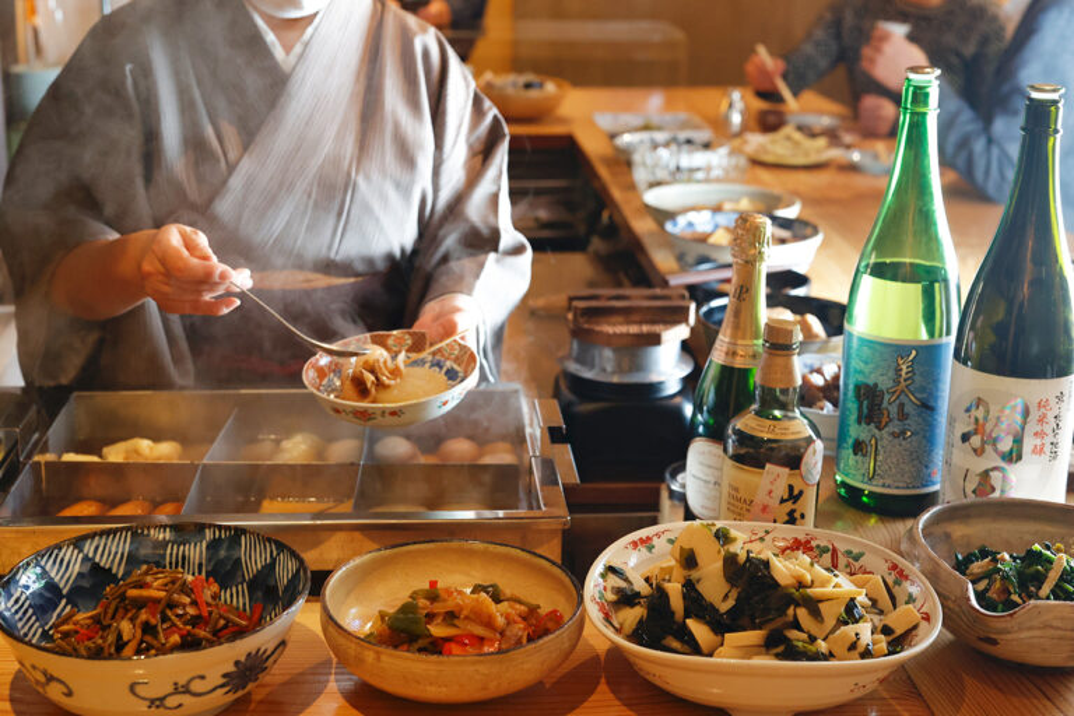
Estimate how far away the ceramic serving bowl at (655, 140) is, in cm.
284.2
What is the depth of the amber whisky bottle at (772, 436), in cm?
95.7
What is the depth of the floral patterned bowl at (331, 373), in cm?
126.5
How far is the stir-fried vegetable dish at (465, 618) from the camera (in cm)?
86.3
